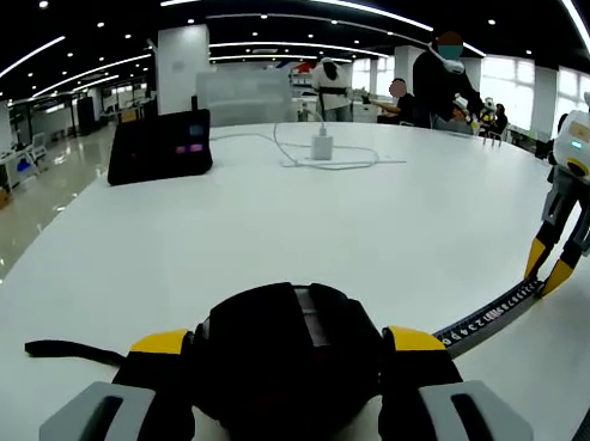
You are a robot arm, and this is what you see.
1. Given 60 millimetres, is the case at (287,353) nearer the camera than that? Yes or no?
No.
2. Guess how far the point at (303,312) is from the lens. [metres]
0.087 metres.
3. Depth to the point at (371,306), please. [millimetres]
193 millimetres.
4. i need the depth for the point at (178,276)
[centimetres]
21.9 centimetres.
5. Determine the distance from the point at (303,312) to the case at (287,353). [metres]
0.016 metres.
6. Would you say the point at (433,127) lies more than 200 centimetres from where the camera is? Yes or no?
No.
